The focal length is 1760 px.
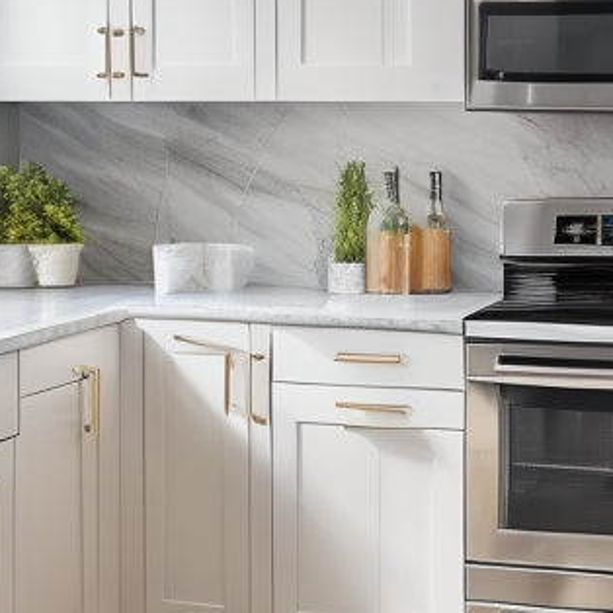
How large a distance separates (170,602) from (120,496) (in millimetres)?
280

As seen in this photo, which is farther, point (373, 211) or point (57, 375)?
point (373, 211)

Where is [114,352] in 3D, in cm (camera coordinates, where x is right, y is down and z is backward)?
(-45, 11, -412)

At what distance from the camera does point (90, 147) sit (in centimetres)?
486

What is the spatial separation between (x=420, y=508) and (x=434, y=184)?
90 cm

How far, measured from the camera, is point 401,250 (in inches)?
173

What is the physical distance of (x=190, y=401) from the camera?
13.6 feet

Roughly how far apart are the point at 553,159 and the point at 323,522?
1.14m

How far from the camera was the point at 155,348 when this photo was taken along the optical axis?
13.6ft

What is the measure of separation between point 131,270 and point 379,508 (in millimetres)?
1174

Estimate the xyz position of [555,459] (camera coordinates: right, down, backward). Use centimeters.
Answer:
(55, 34, -392)

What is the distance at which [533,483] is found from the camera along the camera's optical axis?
3937 millimetres

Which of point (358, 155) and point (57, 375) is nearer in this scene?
point (57, 375)

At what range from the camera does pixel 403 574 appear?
13.2 ft

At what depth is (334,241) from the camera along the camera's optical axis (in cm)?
452

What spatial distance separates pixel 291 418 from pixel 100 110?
1.24 metres

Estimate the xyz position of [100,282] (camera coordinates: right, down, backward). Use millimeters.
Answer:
(-568, -67, -4834)

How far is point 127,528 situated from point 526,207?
1280mm

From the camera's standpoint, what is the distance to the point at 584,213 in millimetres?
4422

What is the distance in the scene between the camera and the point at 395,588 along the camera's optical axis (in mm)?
4049
